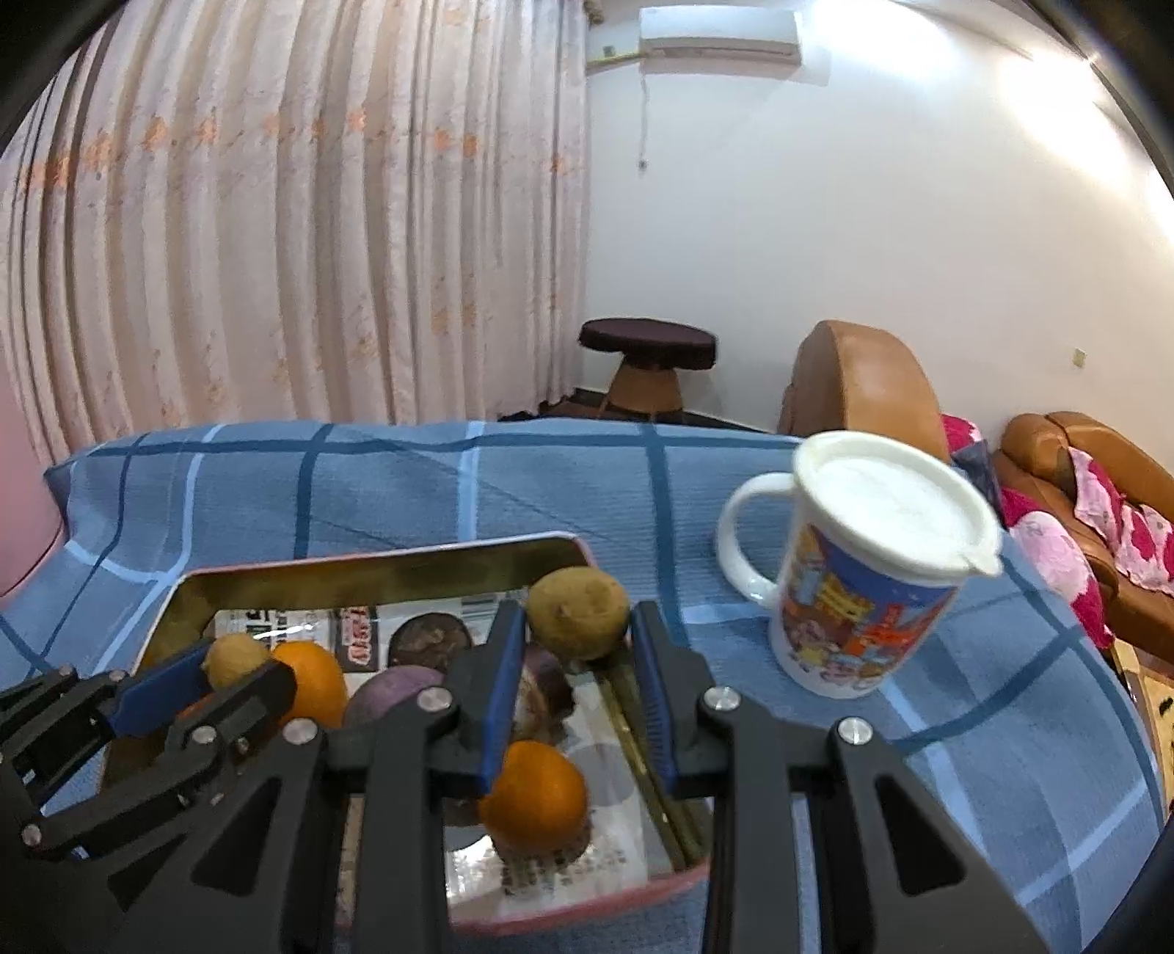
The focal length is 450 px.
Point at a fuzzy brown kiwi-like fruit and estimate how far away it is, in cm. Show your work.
Location: (577, 610)
Edges: (573, 659), (581, 566)
Size in pixels = √((581 - 573)² + (659 - 566)²) = 93 px
True size ≈ 2.6 cm
Distance = focal length × true size / size in pixels = 450 × 2.6 / 93 = 12.6 cm
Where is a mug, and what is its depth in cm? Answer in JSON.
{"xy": [886, 538], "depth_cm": 12.6}
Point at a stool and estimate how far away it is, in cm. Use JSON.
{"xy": [646, 385], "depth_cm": 193.1}
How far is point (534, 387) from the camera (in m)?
2.238
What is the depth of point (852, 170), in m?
1.388
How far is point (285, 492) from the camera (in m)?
0.238
